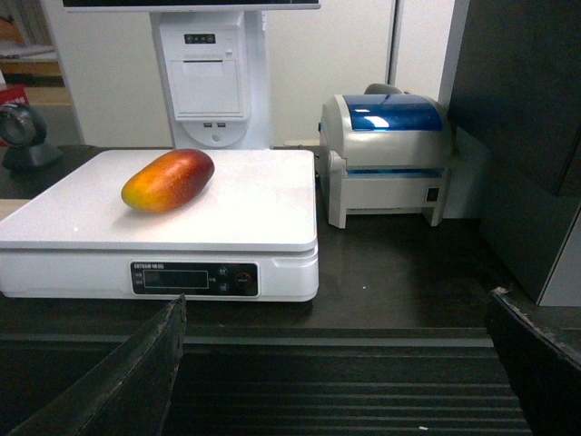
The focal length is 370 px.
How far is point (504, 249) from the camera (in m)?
0.482
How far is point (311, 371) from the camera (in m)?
0.411
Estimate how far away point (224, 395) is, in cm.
42.6
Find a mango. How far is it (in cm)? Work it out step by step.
Location: (167, 179)
Edges: (153, 160), (185, 203)
Size in the image = sqrt((185 - 153)^2 + (203 - 160)^2) = 54 px
Real size: about 5.8 cm
Distance from the camera = focal length * real size / size in the image = 370 * 5.8 / 54 = 39.7 cm
